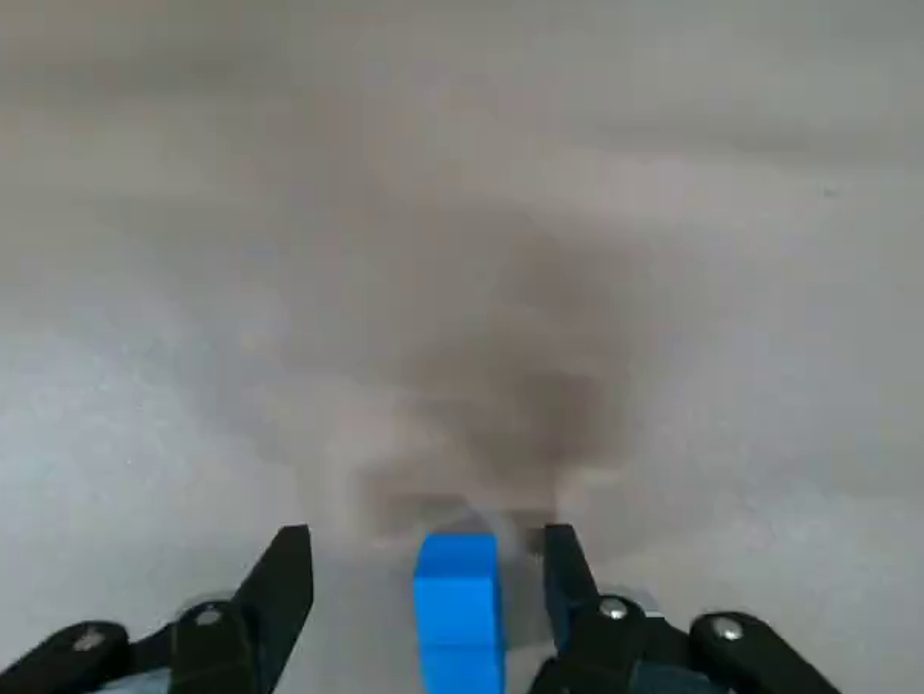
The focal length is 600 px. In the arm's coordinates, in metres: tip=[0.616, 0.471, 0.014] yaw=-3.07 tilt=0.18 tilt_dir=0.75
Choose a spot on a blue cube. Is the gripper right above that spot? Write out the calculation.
Blue cube: pixel (458, 599)
Going straight down, the gripper lands at: (431, 542)
Error right in the image ≈ 0.010 m
Error up in the image ≈ -0.003 m
Image right, in the arm's axes = (cos(yaw), sin(yaw)) = (cos(-3.07), sin(-3.07)) = (-0.997, -0.072)
Image up, in the arm's axes = (-sin(yaw), cos(yaw)) = (0.072, -0.997)
Move = error right × image right + error up × image up = 0.010 × (-0.997, -0.072) + (-0.003) × (0.072, -0.997) = (-0.010, 0.002) m
Goal = tip + move = (0.616, 0.471) + (-0.010, 0.002) = (0.606, 0.473) m
Distance to move = √((-0.010)² + 0.002²) = 0.010 m
Lined up (within 0.02 m)? 0.010 < 0.02, so yes
